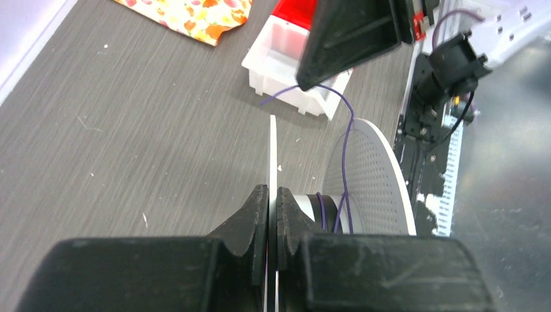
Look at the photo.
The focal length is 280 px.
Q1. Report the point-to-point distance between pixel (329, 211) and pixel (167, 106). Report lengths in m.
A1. 0.42 meters

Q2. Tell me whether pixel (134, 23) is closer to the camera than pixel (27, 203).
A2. No

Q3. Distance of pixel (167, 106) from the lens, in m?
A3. 0.52 meters

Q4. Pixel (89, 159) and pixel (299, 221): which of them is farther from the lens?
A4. Pixel (89, 159)

